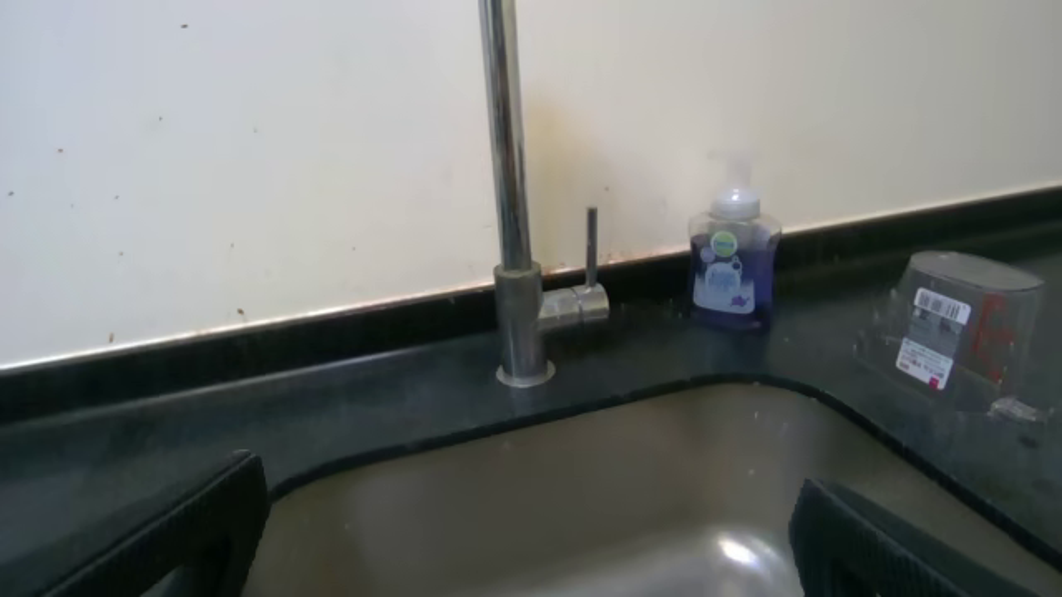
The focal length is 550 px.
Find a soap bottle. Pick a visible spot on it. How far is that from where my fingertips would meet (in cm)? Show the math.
Where the fingertips would meet: pixel (530, 496), depth ≈ 9.7 cm
Soap bottle: pixel (735, 234), depth ≈ 48.8 cm
Ahead = object depth - fingertip depth = 48.8 - 9.7 = 39.1 cm
Right of the fingertips ≈ 18.6 cm
Down from the fingertips ≈ -9.7 cm
Distance = √(ahead² + right² + down²) = √(39.1² + 18.6² + (-9.7)²) = 44.4 cm
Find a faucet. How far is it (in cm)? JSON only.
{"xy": [536, 314], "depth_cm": 42.9}
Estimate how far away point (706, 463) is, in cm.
47.8
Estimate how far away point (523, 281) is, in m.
0.416
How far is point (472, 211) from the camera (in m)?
0.498
